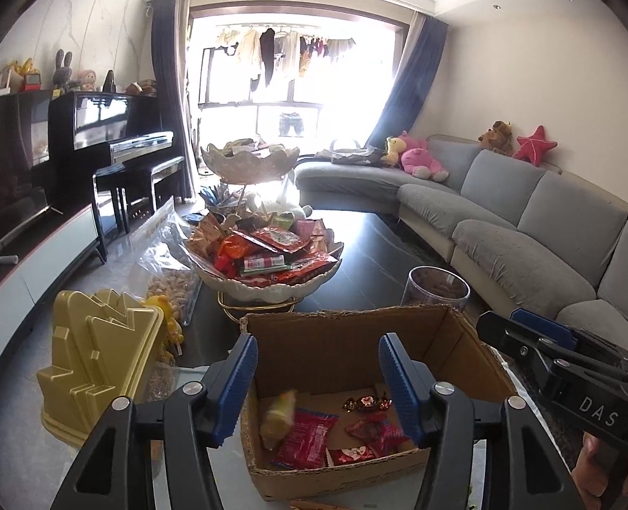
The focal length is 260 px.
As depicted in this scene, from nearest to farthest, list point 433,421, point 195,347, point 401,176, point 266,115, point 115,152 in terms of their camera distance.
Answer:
point 433,421
point 195,347
point 115,152
point 401,176
point 266,115

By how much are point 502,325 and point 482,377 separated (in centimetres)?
14.4

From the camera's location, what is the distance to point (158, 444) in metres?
0.200

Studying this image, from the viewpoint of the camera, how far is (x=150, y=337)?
24.8cm

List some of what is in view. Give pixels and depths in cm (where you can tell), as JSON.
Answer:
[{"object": "wrapped candy", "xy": [366, 403], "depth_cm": 28.1}, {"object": "blurred yellow-green snack", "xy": [279, 418], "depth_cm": 22.6}, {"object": "open cardboard box", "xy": [355, 340], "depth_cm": 26.5}, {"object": "gold plastic lid", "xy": [96, 361]}, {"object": "white two-tier snack bowl", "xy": [268, 291], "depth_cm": 35.9}]

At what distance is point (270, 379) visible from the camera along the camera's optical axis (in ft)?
0.908

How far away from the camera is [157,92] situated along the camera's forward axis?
1.818 m

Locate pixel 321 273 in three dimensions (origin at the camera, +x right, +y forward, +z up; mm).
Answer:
(12, 420, -30)

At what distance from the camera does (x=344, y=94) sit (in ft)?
10.365

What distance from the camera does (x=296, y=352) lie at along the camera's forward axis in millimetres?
259

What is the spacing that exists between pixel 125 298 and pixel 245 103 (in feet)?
13.365

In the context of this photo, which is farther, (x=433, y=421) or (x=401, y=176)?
(x=401, y=176)

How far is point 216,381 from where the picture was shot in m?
0.078

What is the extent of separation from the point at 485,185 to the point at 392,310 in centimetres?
186.8

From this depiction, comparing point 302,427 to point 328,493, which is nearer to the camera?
point 328,493

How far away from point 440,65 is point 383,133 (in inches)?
45.76

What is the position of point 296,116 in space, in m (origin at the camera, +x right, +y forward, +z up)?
(-0.278, 3.705, 2.182)

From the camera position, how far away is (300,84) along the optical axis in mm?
3396
